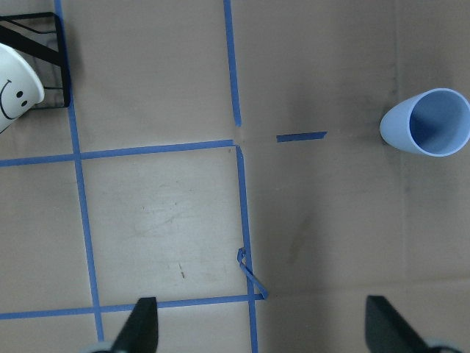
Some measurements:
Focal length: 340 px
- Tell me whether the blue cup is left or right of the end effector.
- Right.
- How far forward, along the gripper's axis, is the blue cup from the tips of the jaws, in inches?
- 12.5 in.
